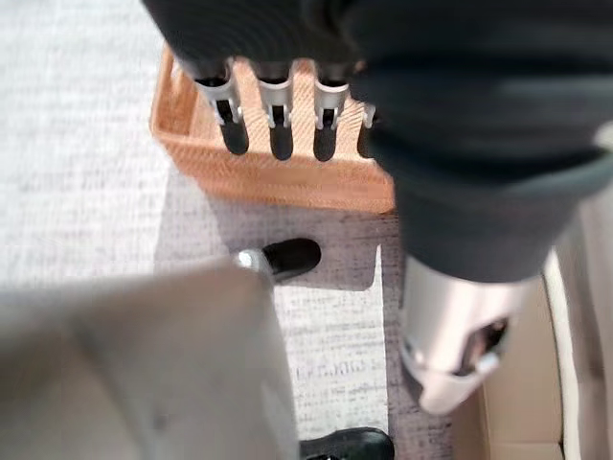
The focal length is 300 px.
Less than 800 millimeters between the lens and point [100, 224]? Yes
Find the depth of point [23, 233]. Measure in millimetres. 558 millimeters from the camera.
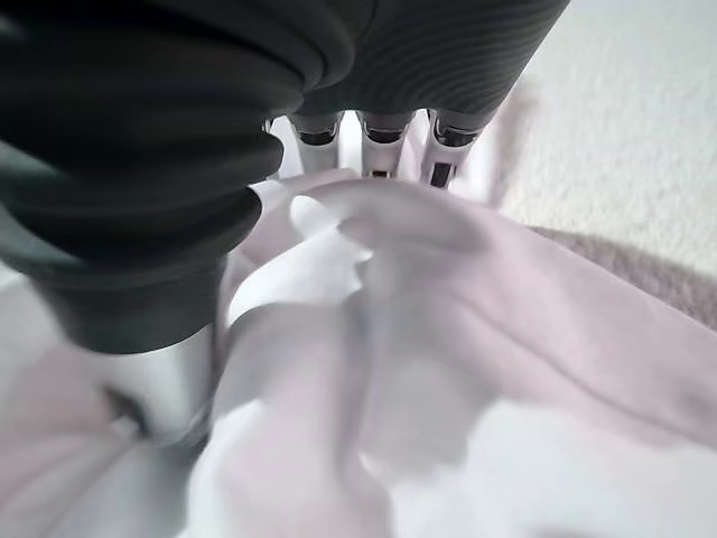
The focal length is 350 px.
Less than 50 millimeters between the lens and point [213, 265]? No
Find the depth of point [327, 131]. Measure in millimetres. 114 millimeters from the camera.
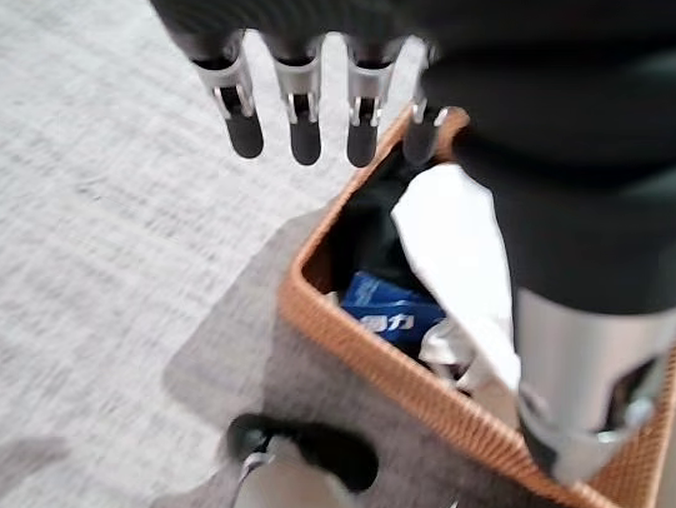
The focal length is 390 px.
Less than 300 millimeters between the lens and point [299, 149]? Yes
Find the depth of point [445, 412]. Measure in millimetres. 377 millimeters from the camera.
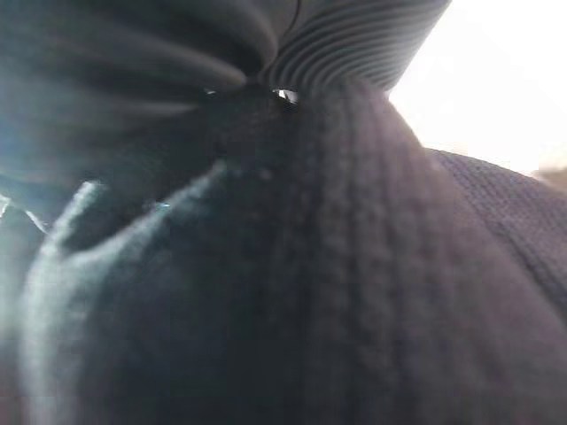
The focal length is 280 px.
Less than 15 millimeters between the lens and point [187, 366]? No
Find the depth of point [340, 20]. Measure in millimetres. 70 millimeters from the camera.
